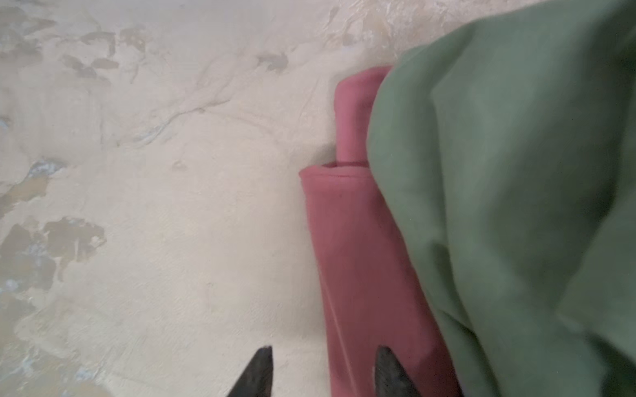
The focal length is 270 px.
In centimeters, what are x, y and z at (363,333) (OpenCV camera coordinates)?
(1.9, 5.4, 11.4)

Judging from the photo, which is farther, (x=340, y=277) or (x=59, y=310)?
(x=59, y=310)

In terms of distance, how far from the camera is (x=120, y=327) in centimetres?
15.0

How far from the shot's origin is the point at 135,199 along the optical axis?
0.564 ft

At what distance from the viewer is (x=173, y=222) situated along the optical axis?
0.548ft

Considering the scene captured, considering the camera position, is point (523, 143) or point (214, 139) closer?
point (523, 143)

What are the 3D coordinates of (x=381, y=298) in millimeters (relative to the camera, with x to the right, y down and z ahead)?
(27, 40, 116)

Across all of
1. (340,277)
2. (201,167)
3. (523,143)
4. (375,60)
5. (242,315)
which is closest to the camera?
(523,143)

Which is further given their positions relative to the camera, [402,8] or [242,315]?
[402,8]

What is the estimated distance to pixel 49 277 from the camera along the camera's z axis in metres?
0.159

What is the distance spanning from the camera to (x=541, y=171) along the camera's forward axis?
0.078 m

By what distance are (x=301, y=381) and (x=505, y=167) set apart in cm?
13.1

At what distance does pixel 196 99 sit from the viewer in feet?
0.632

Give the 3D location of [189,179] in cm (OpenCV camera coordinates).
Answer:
(-8.0, -1.1, 17.5)

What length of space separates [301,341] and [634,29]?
168mm

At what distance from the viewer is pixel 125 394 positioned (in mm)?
140

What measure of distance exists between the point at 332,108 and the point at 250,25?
9.1 cm

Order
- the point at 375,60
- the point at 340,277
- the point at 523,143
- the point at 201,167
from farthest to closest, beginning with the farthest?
1. the point at 375,60
2. the point at 201,167
3. the point at 340,277
4. the point at 523,143

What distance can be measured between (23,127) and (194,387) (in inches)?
7.65

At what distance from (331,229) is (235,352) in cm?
8.1

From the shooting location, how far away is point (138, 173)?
0.581 ft

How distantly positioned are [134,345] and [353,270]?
125mm

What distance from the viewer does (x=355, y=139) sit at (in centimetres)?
15.2
